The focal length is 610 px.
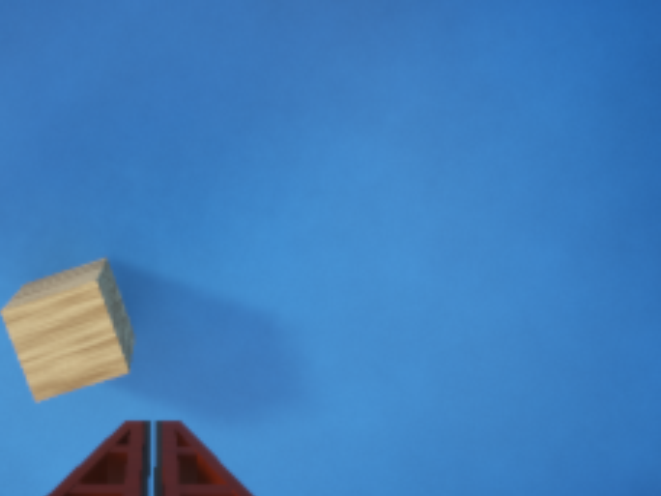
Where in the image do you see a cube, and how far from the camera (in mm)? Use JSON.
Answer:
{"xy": [71, 329], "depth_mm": 123}

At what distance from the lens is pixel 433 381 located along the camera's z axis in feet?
0.563

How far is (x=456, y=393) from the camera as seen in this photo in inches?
6.84

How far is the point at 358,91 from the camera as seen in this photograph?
0.150 metres

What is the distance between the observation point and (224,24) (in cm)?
13.9

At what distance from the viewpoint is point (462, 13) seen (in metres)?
0.153

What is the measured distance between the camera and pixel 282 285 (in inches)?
6.14

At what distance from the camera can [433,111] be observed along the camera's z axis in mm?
156

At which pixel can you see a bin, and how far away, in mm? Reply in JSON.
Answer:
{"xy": [213, 42], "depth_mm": 139}

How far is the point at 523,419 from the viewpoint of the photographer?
180 mm
